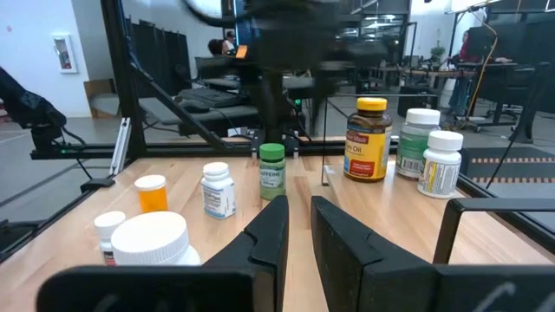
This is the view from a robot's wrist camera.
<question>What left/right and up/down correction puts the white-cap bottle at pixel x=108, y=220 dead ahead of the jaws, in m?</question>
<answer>left: 0.208, then down: 0.130</answer>
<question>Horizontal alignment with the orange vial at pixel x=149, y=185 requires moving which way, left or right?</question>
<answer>left</answer>
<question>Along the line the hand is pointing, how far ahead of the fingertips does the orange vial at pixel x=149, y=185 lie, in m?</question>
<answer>0.291</answer>
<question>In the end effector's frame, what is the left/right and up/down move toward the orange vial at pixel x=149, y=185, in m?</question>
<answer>left: 0.204, then down: 0.135</answer>
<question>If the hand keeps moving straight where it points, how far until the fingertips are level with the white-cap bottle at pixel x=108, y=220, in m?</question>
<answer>0.186</answer>
